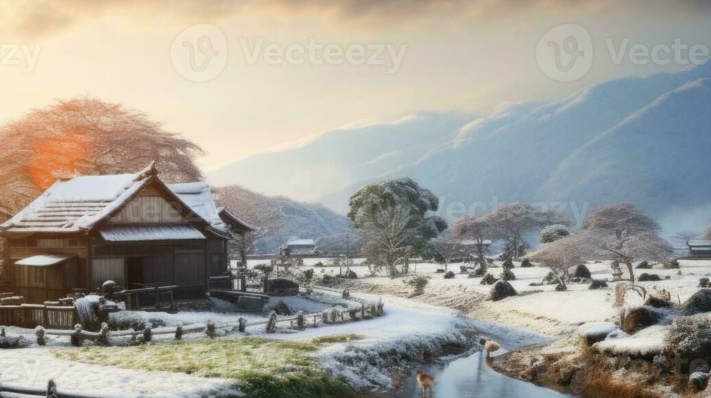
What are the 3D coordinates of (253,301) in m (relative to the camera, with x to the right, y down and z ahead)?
(-5.74, 5.79, 34.24)

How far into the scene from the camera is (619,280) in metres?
42.6

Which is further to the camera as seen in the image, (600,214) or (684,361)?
(600,214)

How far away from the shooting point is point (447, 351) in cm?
2708

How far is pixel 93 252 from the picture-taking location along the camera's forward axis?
28949 mm

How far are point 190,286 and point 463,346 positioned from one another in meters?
14.7

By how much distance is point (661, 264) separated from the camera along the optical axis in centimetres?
5619

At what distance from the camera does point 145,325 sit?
80.4 feet

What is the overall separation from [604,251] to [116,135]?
40853mm

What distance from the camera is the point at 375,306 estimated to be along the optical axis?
105 feet

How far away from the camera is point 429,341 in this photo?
26513 millimetres

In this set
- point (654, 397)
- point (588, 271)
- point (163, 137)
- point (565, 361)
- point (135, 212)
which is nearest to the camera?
point (654, 397)

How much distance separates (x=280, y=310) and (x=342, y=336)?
32.7 feet

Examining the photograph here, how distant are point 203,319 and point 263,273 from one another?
2207 centimetres

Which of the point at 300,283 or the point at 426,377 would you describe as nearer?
the point at 426,377

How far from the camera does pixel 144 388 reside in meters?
15.1

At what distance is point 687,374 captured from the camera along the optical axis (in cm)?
1971

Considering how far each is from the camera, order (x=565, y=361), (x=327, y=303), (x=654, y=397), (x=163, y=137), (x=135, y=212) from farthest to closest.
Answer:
(x=163, y=137) → (x=327, y=303) → (x=135, y=212) → (x=565, y=361) → (x=654, y=397)

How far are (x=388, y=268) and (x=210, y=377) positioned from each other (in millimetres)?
42954

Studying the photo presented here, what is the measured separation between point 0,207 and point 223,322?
24119mm

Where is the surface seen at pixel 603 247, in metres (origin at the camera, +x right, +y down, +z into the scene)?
(17.17, 3.40, 43.02)

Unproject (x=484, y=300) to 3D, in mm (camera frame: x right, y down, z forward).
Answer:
(8577, 6829, 40950)

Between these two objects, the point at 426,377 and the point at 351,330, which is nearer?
the point at 426,377
